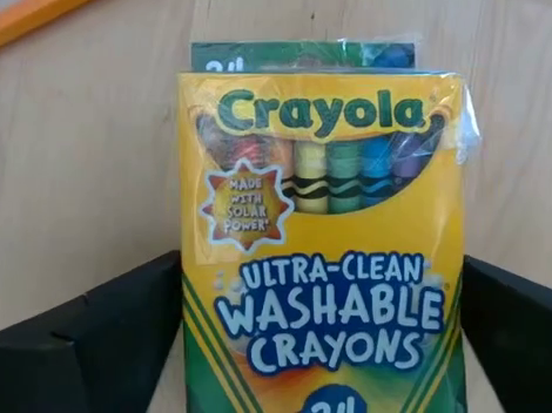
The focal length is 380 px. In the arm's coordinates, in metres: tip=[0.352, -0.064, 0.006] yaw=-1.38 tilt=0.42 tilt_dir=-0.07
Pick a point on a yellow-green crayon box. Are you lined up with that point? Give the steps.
Yellow-green crayon box: at (322, 225)
Where the gripper would land: (320, 271)
Gap right in the picture: about -0.005 m
Gap up in the picture: about 0.013 m
Picture right, in the arm's axes = (cos(yaw), sin(yaw)) = (cos(-1.38), sin(-1.38)) = (0.190, -0.982)
Picture up, in the arm's axes = (-sin(yaw), cos(yaw)) = (0.982, 0.190)
Move = gap right * picture right + gap up * picture up = -0.005 * (0.190, -0.982) + 0.013 * (0.982, 0.190) = (0.012, 0.007) m
Target = tip + move = (0.352, -0.064) + (0.012, 0.007) = (0.364, -0.057) m
Length of the move = sqrt(0.012^2 + 0.007^2) = 0.014 m
Lined up (within 0.02 m)? 0.014 < 0.02, so yes
